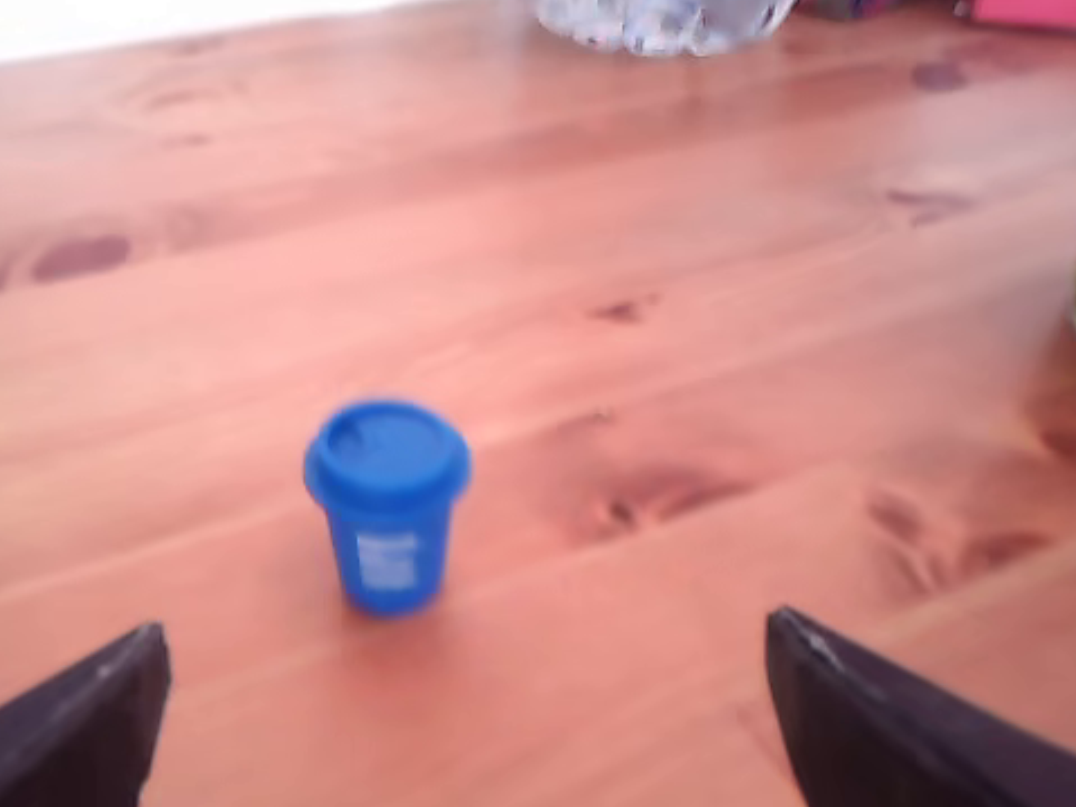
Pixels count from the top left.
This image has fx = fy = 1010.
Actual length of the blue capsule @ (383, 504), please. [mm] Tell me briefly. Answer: Somewhere around 48 mm.
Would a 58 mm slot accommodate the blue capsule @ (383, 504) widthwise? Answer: yes
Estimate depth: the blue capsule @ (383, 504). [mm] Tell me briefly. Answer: Around 207 mm.
